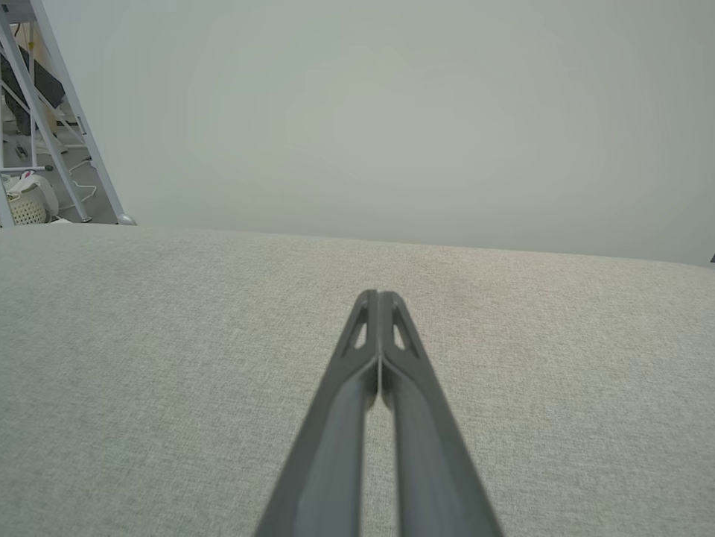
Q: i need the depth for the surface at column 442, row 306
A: 31.0 centimetres
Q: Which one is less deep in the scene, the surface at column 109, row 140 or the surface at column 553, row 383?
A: The surface at column 553, row 383
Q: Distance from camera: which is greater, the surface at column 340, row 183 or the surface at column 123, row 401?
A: The surface at column 340, row 183
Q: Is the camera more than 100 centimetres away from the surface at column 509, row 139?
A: No
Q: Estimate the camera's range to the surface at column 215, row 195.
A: 67.9 centimetres
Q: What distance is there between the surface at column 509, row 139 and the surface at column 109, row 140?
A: 69.5 centimetres
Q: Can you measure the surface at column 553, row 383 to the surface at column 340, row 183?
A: 44.1 centimetres
